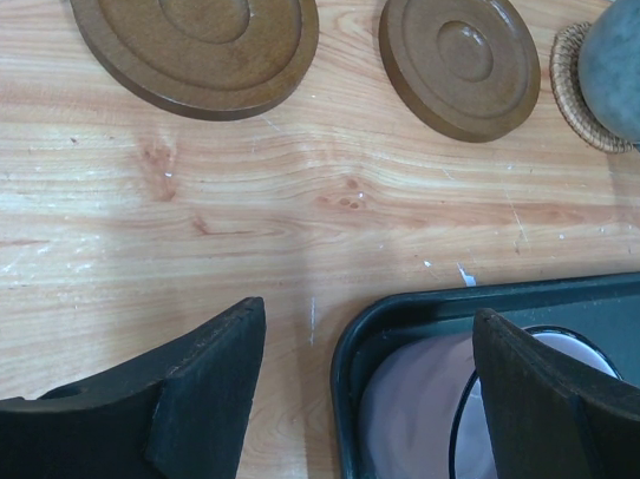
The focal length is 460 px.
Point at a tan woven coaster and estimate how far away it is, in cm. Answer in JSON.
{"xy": [568, 41], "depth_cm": 32.0}
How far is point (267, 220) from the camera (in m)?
0.216
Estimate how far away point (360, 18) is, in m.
0.257
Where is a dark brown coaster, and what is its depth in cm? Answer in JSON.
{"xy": [209, 44], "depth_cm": 21.0}
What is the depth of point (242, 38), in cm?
21.7
